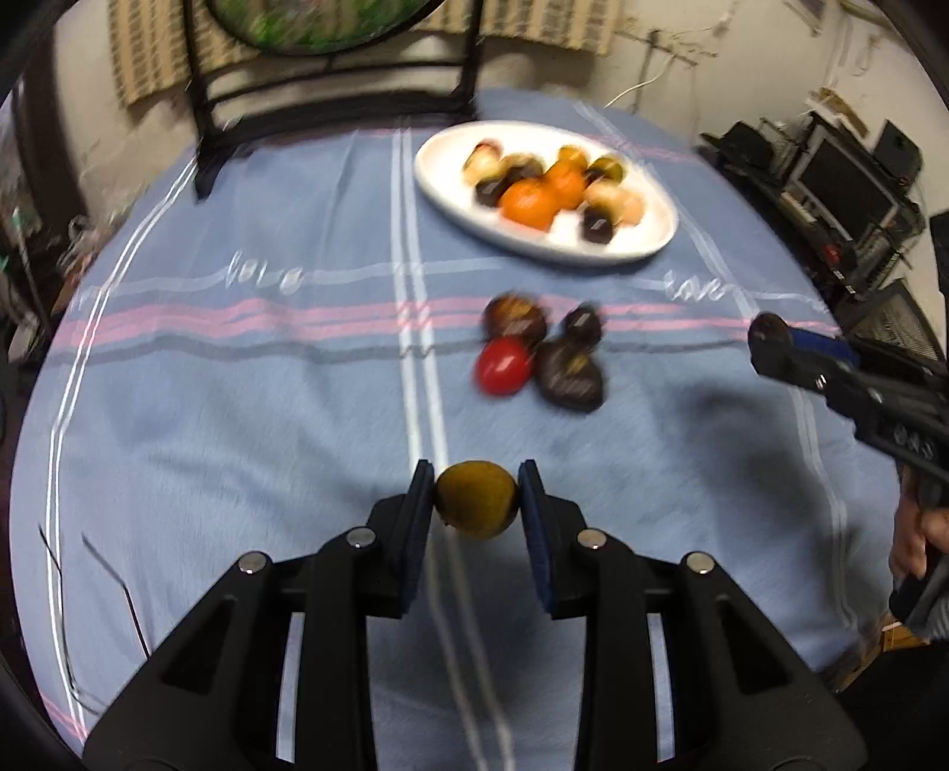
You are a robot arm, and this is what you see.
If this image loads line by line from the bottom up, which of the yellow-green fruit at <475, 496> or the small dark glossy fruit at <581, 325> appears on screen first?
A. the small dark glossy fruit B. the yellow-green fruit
B. the yellow-green fruit

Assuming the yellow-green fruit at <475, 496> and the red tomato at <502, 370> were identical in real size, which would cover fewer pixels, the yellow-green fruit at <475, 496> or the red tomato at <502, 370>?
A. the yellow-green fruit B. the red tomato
B. the red tomato

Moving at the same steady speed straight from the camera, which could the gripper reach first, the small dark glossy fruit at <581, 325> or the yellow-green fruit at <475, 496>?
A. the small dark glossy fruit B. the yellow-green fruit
B. the yellow-green fruit

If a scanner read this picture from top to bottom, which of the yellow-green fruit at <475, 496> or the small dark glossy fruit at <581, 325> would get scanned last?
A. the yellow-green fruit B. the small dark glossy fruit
A. the yellow-green fruit

